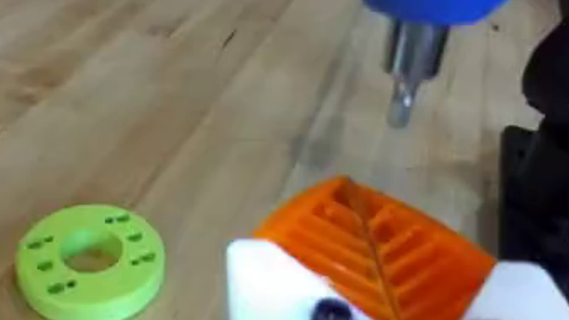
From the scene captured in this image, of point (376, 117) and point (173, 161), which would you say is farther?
point (376, 117)

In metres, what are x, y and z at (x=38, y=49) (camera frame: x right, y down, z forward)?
(-0.243, -0.110, 0.586)

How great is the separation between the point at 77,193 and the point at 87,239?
0.211 ft

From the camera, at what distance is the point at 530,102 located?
1.426ft

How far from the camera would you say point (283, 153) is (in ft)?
1.654

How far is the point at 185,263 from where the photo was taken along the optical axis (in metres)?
0.389

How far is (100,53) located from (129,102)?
96mm

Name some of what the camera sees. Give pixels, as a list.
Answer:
- lime-green ring disc (90, 264)

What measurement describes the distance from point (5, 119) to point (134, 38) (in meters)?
0.190

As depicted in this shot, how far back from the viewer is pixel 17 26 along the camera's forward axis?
619mm

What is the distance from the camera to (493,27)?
2.545 feet

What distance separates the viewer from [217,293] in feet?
1.220

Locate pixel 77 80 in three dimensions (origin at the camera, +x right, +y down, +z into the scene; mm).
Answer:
(-191, -74, 549)

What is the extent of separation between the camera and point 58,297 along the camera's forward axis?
32.5 cm

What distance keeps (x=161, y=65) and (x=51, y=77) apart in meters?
0.107

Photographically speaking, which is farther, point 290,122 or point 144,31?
point 144,31

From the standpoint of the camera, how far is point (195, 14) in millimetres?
702

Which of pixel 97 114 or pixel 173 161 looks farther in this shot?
pixel 97 114
